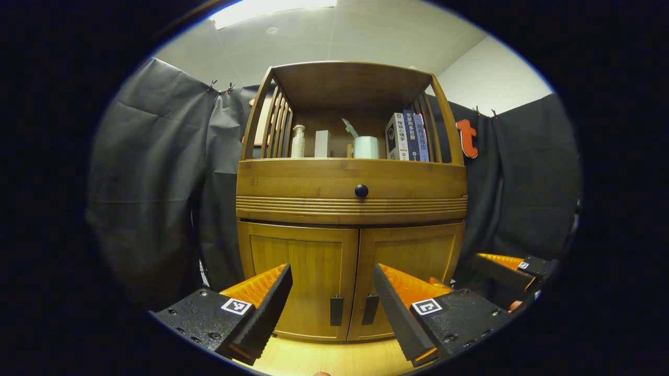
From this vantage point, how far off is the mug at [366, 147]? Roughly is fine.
18 in
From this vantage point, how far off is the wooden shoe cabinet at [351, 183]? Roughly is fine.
13 in
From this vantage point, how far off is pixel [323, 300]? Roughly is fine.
12 in
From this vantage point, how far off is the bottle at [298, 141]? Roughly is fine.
21 in
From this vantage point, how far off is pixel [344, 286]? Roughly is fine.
12 in
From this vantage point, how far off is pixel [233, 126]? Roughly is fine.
27 in
